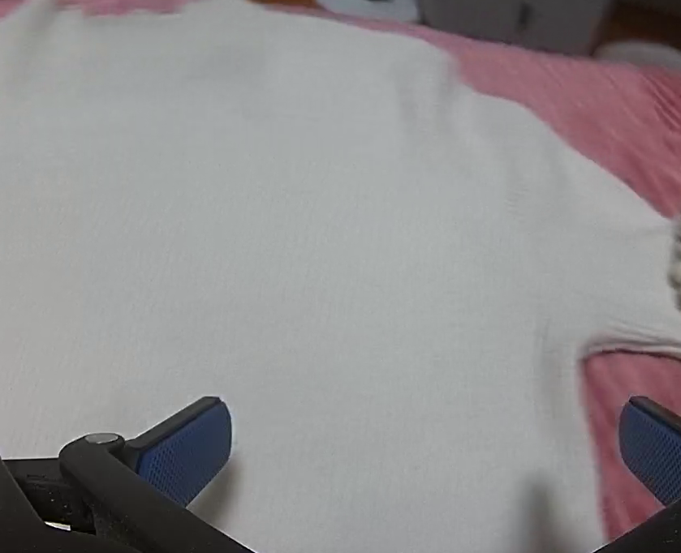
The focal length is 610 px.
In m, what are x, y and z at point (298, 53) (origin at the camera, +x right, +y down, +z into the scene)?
(-0.025, -0.117, 0.307)

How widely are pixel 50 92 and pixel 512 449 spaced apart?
26.9cm

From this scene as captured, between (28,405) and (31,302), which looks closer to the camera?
(28,405)

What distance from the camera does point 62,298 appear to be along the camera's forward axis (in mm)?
213

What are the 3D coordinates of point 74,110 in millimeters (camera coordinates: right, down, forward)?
(-133, -79, 270)

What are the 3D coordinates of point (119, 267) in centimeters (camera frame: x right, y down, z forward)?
(-8.6, -0.3, 22.5)

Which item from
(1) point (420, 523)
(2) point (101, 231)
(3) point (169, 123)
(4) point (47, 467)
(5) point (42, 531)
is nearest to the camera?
(5) point (42, 531)

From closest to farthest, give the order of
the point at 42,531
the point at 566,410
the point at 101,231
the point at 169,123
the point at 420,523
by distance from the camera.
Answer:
the point at 42,531 → the point at 420,523 → the point at 566,410 → the point at 101,231 → the point at 169,123

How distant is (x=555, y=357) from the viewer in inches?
8.51

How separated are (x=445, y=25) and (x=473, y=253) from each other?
1.165 metres

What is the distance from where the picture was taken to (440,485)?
0.189 m

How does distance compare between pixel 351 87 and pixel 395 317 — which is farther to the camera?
pixel 351 87

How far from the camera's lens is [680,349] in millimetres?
226

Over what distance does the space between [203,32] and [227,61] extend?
3.1 centimetres

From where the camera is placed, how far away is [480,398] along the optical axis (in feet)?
0.686

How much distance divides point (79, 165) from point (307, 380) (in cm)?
14.3

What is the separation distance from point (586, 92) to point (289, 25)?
0.662ft

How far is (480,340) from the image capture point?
22.3 centimetres

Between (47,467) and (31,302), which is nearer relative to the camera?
(47,467)

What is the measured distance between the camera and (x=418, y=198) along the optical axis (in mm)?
264

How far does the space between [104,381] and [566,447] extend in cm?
16.2

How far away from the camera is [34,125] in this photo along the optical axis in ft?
0.861

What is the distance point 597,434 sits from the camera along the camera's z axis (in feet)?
0.692
